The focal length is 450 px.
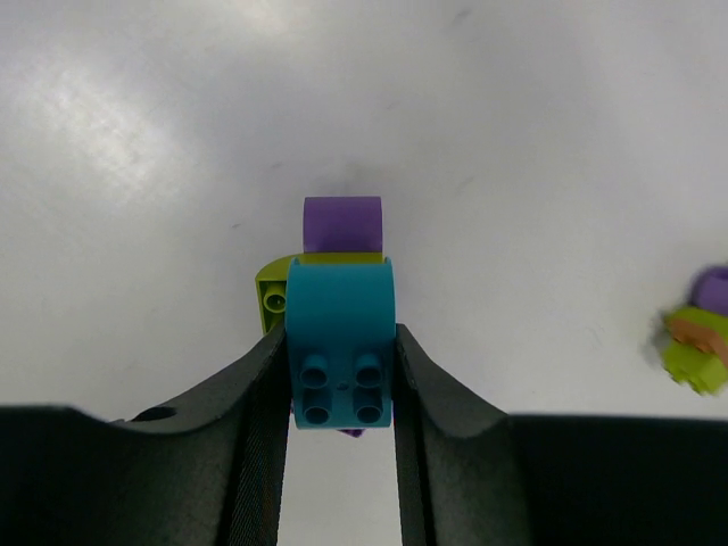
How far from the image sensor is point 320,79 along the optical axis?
0.225 metres

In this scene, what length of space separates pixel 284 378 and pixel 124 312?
178mm

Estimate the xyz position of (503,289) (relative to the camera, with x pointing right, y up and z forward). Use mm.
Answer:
(97, -9, 308)

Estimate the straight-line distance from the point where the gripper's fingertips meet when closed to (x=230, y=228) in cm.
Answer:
12.8

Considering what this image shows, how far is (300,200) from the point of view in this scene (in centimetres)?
25.1

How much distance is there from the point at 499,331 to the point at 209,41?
25.6 cm

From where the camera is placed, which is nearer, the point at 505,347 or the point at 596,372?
the point at 505,347

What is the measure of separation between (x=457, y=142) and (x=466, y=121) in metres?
0.013

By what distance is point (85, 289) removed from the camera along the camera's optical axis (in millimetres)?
245

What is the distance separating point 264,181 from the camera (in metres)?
0.241

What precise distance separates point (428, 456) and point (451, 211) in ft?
0.728

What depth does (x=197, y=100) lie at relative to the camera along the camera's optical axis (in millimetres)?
218

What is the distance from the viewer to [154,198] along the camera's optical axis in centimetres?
23.3

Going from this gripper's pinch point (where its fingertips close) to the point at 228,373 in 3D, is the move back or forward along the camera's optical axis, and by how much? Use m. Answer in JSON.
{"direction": "back", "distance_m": 0.052}

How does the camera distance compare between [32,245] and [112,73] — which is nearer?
[112,73]

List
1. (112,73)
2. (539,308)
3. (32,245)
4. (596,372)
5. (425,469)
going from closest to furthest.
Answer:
(425,469)
(112,73)
(32,245)
(539,308)
(596,372)

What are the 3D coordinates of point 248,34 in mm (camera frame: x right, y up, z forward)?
(-54, 115, 210)

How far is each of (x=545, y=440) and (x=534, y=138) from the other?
26.5 cm

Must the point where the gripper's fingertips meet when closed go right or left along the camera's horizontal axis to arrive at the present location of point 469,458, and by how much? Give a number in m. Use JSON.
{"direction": "right", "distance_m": 0.017}

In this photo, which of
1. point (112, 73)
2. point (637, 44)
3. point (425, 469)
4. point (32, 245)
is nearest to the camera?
point (425, 469)

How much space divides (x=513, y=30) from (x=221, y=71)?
0.154m

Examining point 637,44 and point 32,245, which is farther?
point 637,44

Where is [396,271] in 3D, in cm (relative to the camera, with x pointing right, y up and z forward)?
(2.1, 0.3, 28.3)

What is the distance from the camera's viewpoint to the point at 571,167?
0.278m

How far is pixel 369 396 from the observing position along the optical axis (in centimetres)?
13.1

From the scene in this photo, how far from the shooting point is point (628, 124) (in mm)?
274

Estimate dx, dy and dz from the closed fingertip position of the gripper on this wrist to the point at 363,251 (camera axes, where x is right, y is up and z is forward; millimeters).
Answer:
(6, 27, 22)
